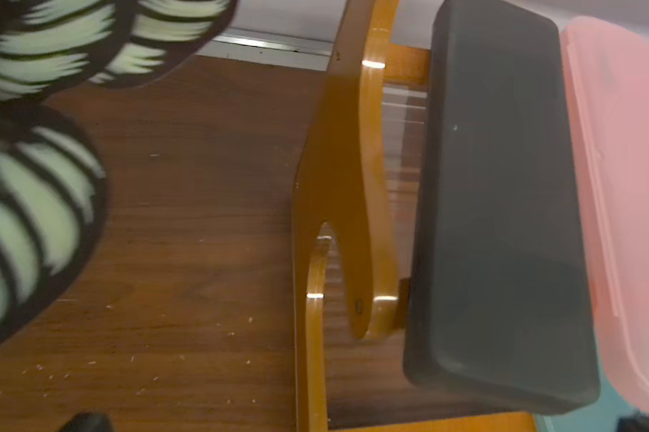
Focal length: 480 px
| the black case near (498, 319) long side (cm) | 19.3 |
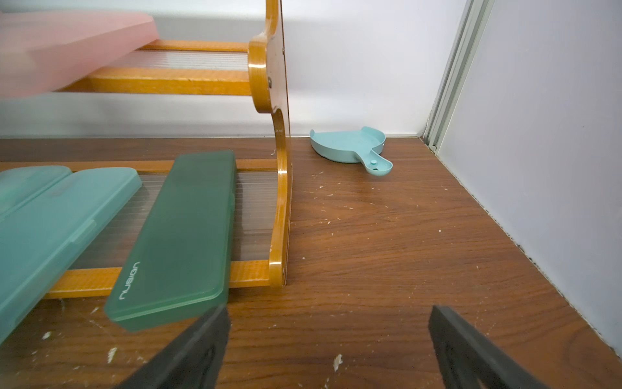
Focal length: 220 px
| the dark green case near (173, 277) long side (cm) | 19.2 |
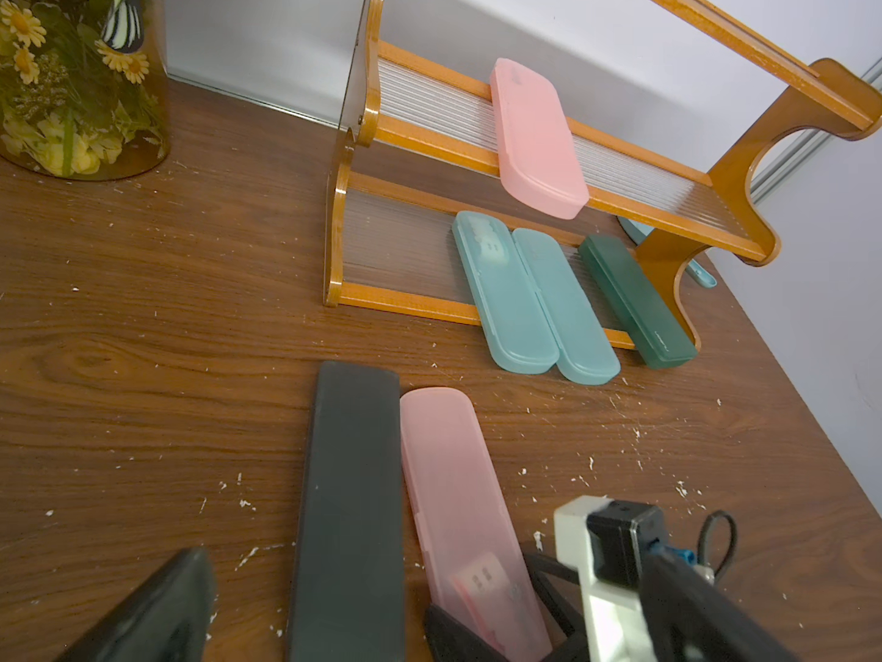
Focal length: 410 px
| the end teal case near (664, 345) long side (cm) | 19.4 |
